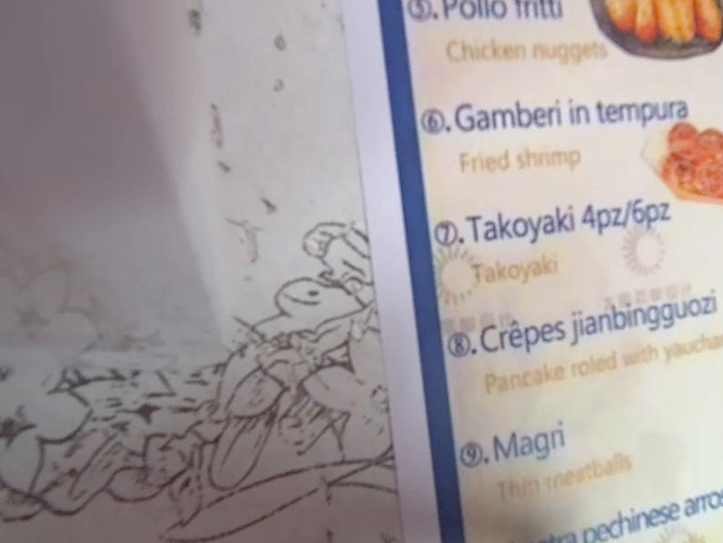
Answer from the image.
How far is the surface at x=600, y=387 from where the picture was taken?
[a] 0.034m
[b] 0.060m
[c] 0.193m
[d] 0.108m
d
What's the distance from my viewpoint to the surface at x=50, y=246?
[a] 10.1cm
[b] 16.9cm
a
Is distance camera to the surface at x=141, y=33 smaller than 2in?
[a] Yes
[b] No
b
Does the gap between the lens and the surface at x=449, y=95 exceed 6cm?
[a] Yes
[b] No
a
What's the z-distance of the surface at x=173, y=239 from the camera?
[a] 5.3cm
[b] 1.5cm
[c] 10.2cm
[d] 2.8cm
c
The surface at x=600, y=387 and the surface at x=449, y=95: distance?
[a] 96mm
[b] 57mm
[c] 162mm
b
